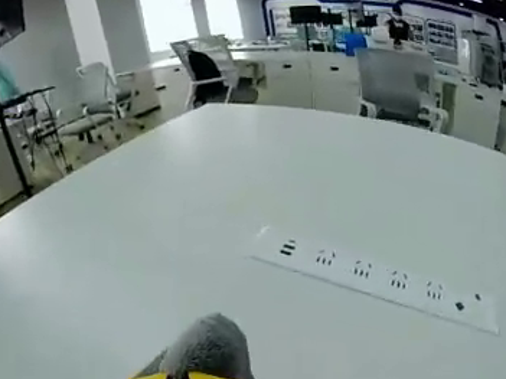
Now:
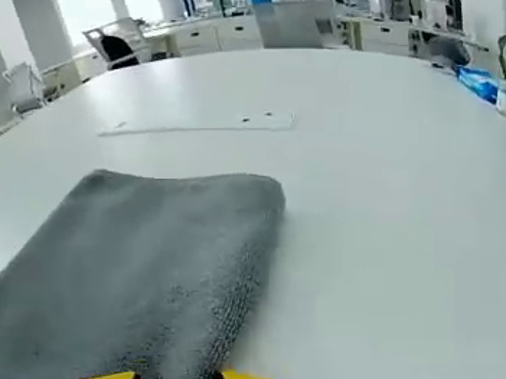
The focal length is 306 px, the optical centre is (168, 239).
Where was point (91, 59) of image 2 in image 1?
[172, 71]
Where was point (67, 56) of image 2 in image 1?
[144, 63]
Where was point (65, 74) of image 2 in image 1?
[141, 81]
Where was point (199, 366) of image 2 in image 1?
out of view
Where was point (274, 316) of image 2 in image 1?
out of view
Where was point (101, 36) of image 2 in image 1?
[188, 51]
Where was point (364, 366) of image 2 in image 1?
out of view
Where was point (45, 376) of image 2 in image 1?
out of view
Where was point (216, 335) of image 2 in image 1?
out of view
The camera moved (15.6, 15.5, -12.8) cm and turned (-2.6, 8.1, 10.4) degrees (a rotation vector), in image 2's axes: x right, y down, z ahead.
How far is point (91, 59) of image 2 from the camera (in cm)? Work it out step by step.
Match in image 1: (172, 71)
Lens distortion: too large to triangulate
Estimated depth ≈ 295.1 cm
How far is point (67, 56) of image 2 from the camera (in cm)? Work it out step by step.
Match in image 1: (144, 63)
Lens distortion: too large to triangulate
Estimated depth ≈ 380.2 cm
